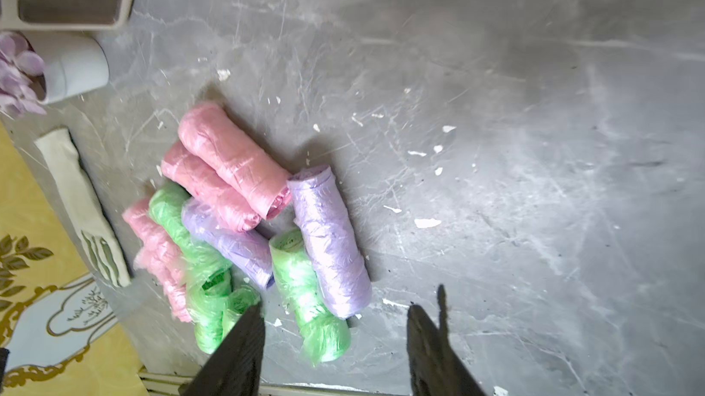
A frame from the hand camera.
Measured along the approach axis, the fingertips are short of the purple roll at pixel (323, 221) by ninety-four millimetres.
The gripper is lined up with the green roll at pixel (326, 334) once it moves three millimetres to the left and one hundred thirty-one millimetres down.
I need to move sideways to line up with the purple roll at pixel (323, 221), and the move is four millimetres to the left.
